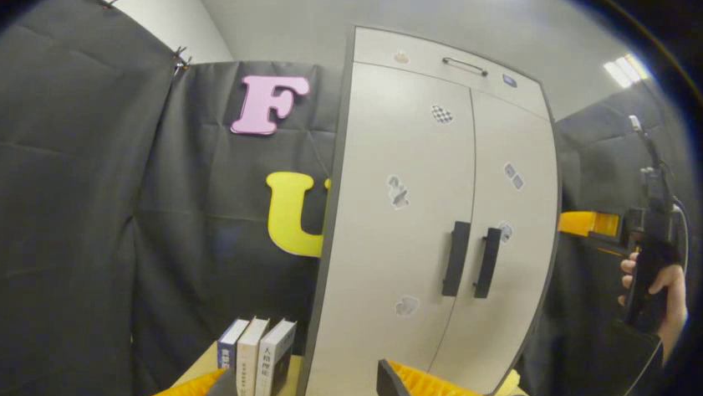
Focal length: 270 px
<question>Distance from camera: which is greater, point column 282, row 276 or point column 388, row 58?</question>
<answer>Point column 282, row 276.</answer>
<question>What's the camera's distance to point column 222, row 164?</question>
<answer>38.8 inches.</answer>
<question>At what distance from the camera does point column 127, row 215 appear?</question>
<answer>29.5 inches.</answer>
<question>Which is nearer in depth, point column 426, row 328 or point column 287, row 109?</question>
<answer>Point column 426, row 328.</answer>
<question>Estimate the distance from the camera to point column 342, row 280.</question>
<answer>18.6 inches.</answer>
<question>Kindly provide the distance between point column 388, row 58 and point column 426, row 328.</question>
<answer>26.3 inches.</answer>
